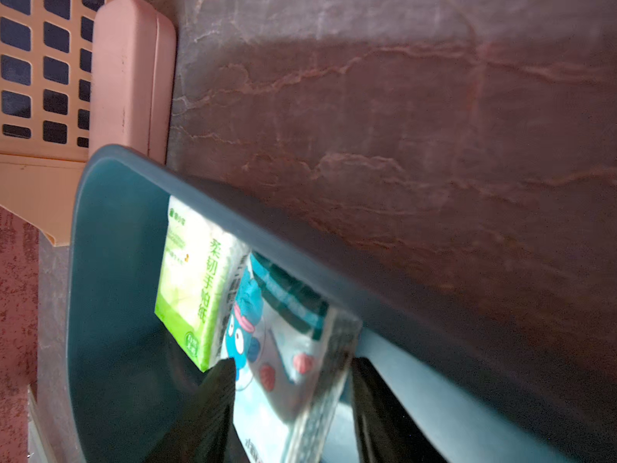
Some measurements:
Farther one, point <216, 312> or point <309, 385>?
point <216, 312>

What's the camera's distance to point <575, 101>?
approximately 80 mm

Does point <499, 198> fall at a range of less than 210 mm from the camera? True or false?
true

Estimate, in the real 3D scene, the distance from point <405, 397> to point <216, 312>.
approximately 88 mm

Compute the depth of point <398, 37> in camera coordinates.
approximately 102 mm

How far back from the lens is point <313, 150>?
approximately 124 mm

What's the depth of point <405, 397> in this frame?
approximately 107 mm

